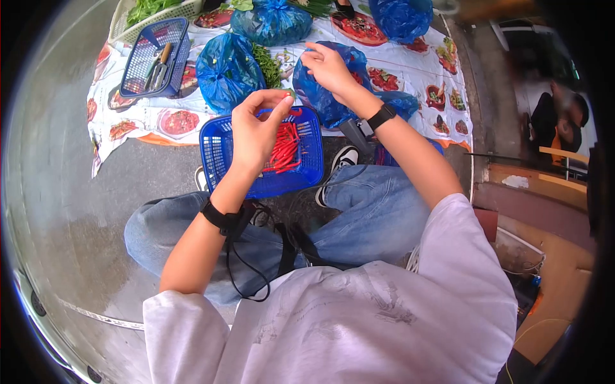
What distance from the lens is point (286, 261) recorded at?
43.9cm

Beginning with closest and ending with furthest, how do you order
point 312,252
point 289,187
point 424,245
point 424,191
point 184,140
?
point 424,245 → point 424,191 → point 312,252 → point 289,187 → point 184,140

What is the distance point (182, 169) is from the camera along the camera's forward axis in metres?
0.667

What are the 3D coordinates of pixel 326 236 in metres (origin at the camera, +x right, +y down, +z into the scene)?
(0.063, 0.109, 0.481)

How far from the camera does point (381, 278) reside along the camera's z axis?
0.269 m

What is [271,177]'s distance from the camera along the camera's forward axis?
0.666 meters

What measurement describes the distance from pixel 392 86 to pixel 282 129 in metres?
0.626

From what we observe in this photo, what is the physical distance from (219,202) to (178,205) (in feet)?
0.381

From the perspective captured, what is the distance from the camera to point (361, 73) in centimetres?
57.6

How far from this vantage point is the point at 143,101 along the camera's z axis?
55.9cm

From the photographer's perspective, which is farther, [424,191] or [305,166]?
[305,166]

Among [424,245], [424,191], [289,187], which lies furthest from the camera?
[289,187]

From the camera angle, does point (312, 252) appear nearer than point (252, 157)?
No

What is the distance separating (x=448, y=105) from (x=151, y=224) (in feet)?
4.970

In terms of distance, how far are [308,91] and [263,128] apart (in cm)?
39.1

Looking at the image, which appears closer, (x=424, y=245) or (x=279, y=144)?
(x=424, y=245)

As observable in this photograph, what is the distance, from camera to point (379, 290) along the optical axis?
25.1cm

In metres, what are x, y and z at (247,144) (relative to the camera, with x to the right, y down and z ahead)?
(-0.076, -0.067, 0.264)

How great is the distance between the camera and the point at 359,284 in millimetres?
294

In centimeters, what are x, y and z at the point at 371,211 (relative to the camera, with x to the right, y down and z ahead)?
(17.1, 4.6, 45.8)

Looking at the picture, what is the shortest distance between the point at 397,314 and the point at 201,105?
33.17 inches

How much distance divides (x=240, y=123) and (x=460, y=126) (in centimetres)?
143.3

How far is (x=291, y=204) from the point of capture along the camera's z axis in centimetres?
78.9
